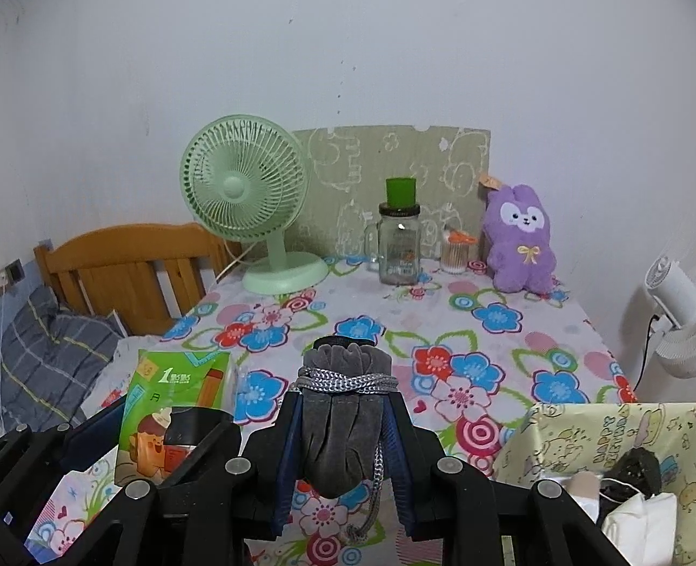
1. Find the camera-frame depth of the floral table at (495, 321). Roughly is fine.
roughly 47 centimeters
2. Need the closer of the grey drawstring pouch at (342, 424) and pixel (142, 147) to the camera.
the grey drawstring pouch at (342, 424)
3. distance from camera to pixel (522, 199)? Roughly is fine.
roughly 57 centimeters
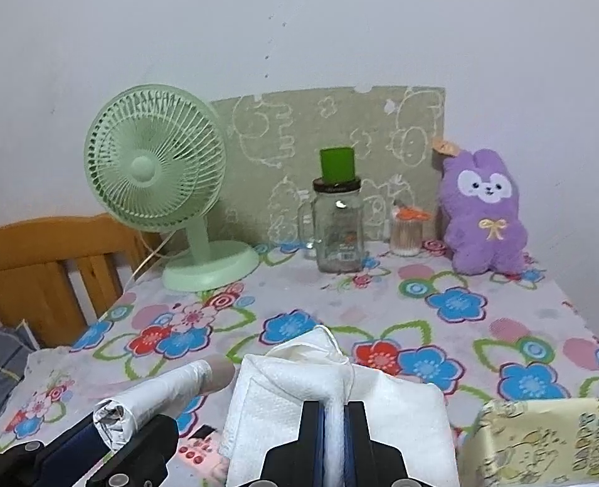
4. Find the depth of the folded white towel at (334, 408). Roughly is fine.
roughly 11 centimeters
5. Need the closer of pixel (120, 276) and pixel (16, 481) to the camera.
pixel (16, 481)
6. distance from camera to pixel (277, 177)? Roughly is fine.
roughly 71 centimeters
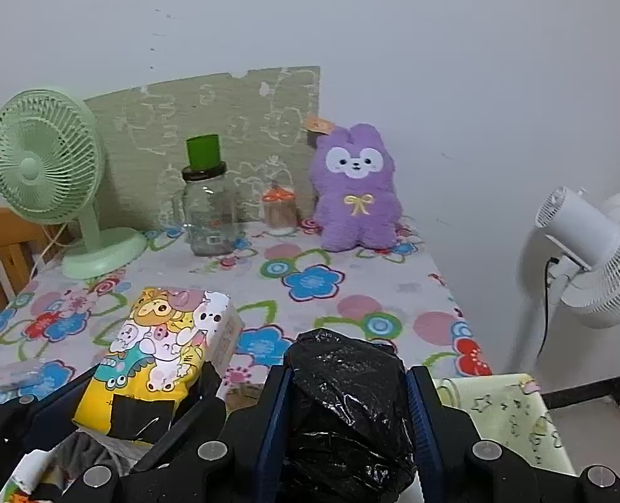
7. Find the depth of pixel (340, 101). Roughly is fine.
roughly 65 centimeters
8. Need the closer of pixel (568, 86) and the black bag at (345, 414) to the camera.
the black bag at (345, 414)
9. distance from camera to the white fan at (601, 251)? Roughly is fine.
roughly 55 centimeters
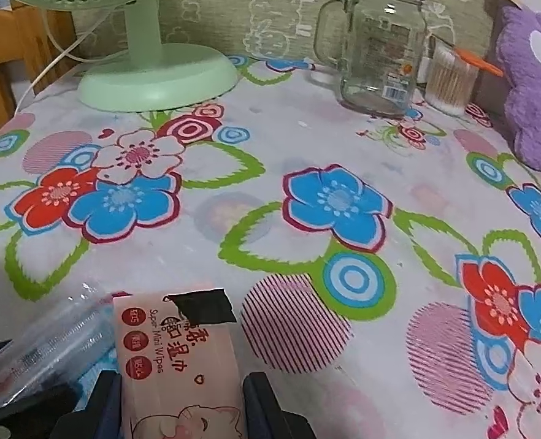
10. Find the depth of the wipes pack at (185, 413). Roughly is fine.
roughly 10 centimeters
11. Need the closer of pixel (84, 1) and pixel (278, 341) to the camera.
pixel (278, 341)
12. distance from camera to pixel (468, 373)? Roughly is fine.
roughly 16 centimeters
